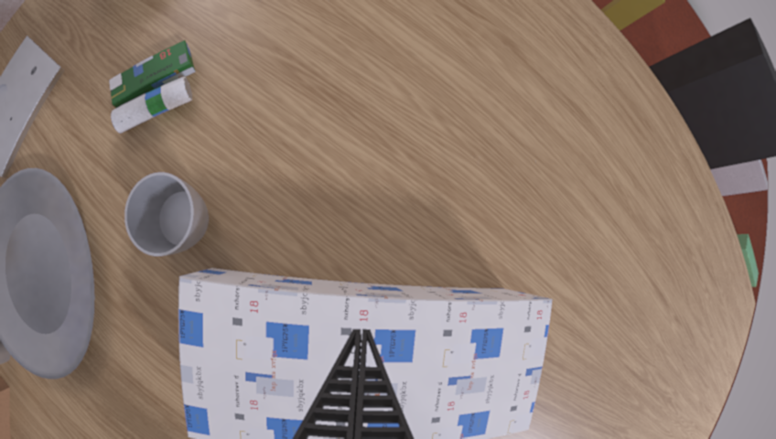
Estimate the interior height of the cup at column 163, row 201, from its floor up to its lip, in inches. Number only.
1.7
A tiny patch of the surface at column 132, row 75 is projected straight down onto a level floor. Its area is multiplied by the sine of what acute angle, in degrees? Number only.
90
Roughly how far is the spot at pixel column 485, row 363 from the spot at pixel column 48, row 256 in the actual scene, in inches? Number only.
14.7
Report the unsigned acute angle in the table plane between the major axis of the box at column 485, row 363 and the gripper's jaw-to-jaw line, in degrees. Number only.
5
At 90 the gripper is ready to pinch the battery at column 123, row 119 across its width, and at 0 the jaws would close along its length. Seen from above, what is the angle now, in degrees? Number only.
21
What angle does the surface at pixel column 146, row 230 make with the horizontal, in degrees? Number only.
84
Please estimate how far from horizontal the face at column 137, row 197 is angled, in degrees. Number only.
88
